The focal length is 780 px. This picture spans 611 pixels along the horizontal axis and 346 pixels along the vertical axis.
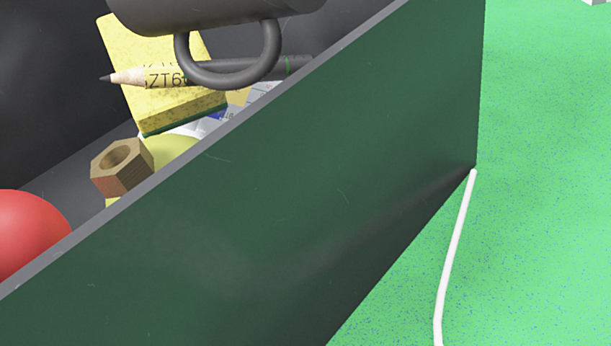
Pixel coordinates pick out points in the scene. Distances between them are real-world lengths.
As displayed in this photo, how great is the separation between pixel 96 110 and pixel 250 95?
170 millimetres

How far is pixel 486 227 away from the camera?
0.525m

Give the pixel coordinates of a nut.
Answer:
(125, 171)

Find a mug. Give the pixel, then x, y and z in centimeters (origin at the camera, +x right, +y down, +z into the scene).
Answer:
(212, 16), at (-5.1, -8.5, 42.2)

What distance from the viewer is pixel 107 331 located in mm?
283

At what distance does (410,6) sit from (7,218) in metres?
0.250

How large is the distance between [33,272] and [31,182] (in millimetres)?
382

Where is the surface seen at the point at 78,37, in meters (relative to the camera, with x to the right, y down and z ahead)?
(-0.179, -0.107, 0.613)

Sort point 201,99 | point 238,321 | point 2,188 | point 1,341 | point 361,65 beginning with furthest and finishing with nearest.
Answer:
point 2,188
point 201,99
point 361,65
point 238,321
point 1,341

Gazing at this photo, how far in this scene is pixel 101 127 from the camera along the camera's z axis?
658 millimetres

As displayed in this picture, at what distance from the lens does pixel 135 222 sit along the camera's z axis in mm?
281

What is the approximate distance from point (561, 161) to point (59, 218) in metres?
0.362

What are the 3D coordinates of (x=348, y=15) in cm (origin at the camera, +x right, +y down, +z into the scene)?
(3.2, -11.7, 57.9)

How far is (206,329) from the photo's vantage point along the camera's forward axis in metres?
0.337

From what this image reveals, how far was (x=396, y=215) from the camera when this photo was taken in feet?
1.587

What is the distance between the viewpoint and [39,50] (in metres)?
0.585

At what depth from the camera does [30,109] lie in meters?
0.592

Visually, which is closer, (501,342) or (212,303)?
(212,303)

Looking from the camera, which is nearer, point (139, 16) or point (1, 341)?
point (1, 341)
